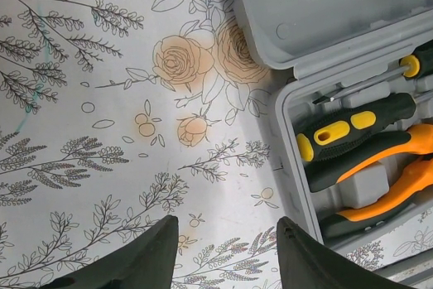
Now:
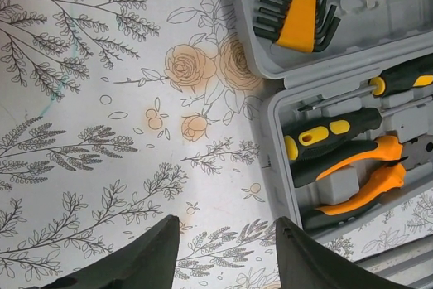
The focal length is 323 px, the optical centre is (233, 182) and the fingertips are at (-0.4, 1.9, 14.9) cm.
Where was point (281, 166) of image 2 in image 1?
[294, 168]
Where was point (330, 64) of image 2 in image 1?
[351, 44]
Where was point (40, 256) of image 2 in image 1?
[33, 280]
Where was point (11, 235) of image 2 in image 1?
out of view
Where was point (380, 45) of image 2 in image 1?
[413, 15]
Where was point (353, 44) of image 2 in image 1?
[379, 17]
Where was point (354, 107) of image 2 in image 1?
[382, 93]
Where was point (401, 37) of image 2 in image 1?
out of view
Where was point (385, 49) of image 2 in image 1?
[419, 20]
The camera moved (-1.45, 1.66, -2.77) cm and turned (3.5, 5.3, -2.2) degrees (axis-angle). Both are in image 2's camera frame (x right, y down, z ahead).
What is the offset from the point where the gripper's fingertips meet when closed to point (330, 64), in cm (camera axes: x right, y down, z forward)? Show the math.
In image 1: (351, 44)
Lens distortion: small
Without the rotation = (351, 44) rotated by (-3.5, -5.3, 2.2) degrees = (320, 74)
Shift in x = 320 − 330 = -10 px
Pixels from centre = 320 − 233 = 87 px
Depth = (focal length × move right − pixels from centre × move ahead) / shift = (323 × (-1.45) − 87 × (-2.77)) / (-10) = (-468.35 − (-240.99)) / (-10) = -227.36 / (-10) = 22.7 cm
Right of the camera = (x − centre x) × depth / focal length = (330 − 233) × 22.7 / 323 = 6.8 cm
Down from the camera = (y − centre y) × depth / focal length = (64 − 182) × 22.7 / 323 = -8.3 cm
Offset = (right, down, depth) − fingertips = (6.8, -8.3, 22.7) − (-0.4, 1.9, 14.9) = (7.2, -10.2, 7.8) cm
Between the fingers? no
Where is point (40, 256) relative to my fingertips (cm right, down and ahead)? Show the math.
In image 1: (33, 280)
Lens distortion: small
Without the rotation = (33, 280) rotated by (-3.5, -5.3, 2.2) degrees = (-20, 300)
Shift in x = -20 − 40 = -60 px
Pixels from centre = -20 − 233 = -253 px
Depth = (focal length × move right − pixels from centre × move ahead) / shift = (323 × (-1.45) − (-253) × (-2.77)) / (-60) = (-468.35 − 700.81) / (-60) = -1169.16 / (-60) = 19.5 cm
Right of the camera ≈ -11.8 cm
Down from the camera ≈ 4.5 cm
Offset = (right, down, depth) − fingertips = (-11.8, 4.5, 19.5) − (-0.4, 1.9, 14.9) = (-11.4, 2.6, 4.6) cm
Between the fingers? no
